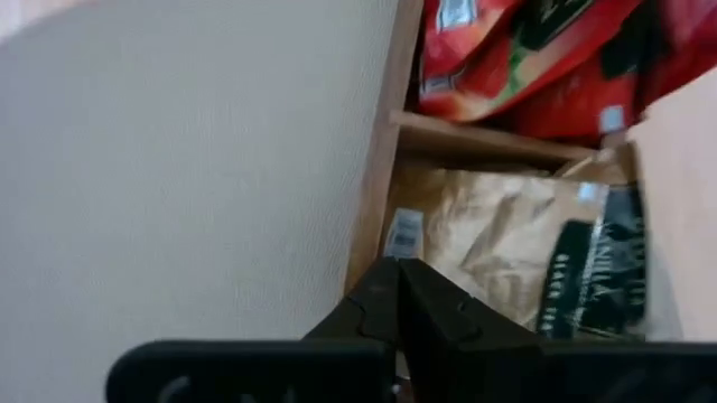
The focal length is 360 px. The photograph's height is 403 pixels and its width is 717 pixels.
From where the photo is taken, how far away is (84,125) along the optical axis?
0.158 m

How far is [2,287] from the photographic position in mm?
153

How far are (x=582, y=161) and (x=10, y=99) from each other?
0.767ft

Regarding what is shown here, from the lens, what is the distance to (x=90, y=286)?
0.153 m

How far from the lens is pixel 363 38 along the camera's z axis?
6.34 inches

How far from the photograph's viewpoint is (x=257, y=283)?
15.3 centimetres

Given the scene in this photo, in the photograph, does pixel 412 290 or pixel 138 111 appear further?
pixel 138 111

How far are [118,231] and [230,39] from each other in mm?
97

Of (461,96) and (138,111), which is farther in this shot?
(138,111)

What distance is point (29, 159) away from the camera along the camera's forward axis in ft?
0.515

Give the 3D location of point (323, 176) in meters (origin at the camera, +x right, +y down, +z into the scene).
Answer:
(-0.016, -0.011, 0.157)

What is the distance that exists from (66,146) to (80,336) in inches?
3.24

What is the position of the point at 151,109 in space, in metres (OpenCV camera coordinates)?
(-0.092, -0.041, 0.159)

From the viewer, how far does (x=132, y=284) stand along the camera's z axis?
6.02 inches

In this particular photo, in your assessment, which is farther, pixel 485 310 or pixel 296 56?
pixel 296 56

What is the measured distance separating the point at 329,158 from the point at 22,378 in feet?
0.517

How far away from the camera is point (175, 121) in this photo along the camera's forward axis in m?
0.158

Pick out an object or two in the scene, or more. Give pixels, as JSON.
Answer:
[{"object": "gold-brown sachet", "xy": [527, 258]}]
